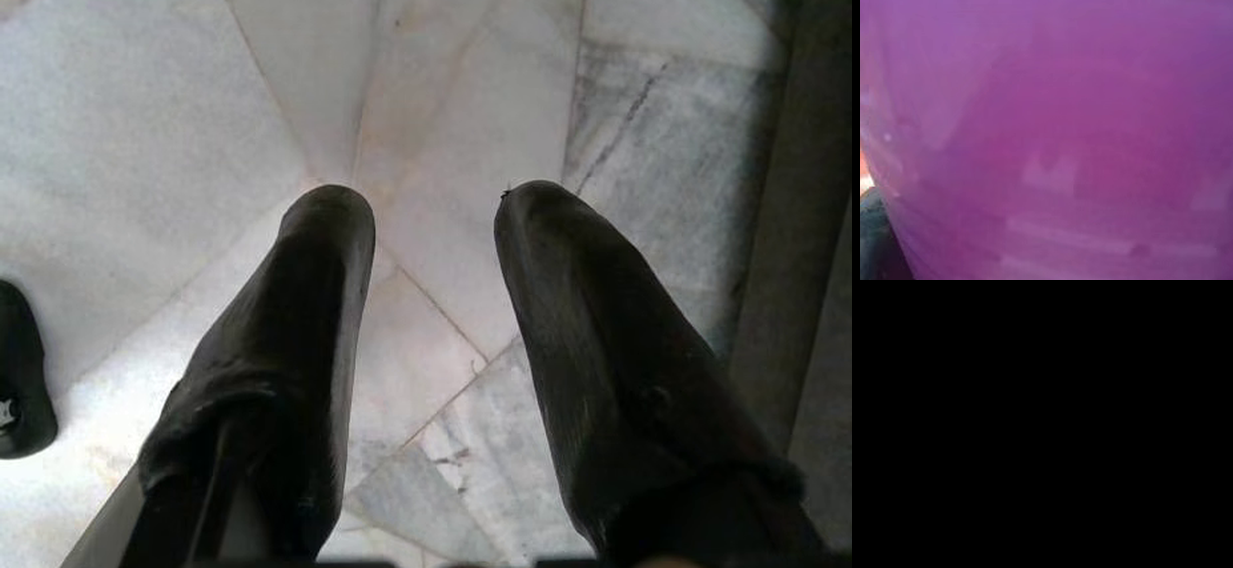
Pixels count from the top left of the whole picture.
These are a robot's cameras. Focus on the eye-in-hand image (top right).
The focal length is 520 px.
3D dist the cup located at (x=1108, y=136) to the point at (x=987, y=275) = 2.2 centimeters
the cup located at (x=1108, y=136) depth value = 5.2 centimeters
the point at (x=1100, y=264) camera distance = 5.5 centimeters
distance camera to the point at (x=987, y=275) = 6.0 centimeters
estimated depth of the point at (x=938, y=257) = 6.4 centimeters
